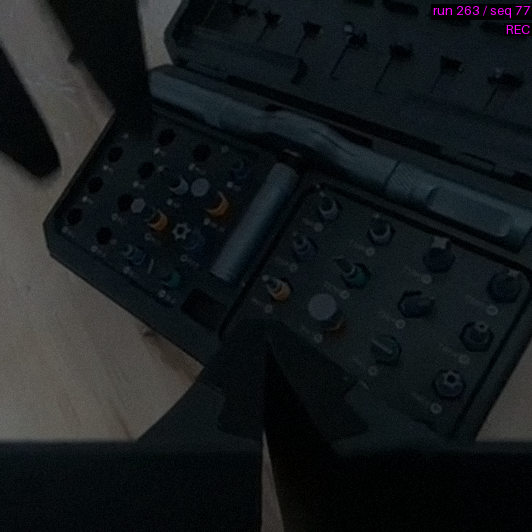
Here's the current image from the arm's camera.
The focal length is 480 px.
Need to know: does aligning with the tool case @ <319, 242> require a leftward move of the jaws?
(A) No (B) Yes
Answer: A
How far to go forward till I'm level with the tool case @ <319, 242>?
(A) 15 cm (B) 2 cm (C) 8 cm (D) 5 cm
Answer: D
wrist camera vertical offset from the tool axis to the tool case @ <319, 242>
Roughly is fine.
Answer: up: 1 cm
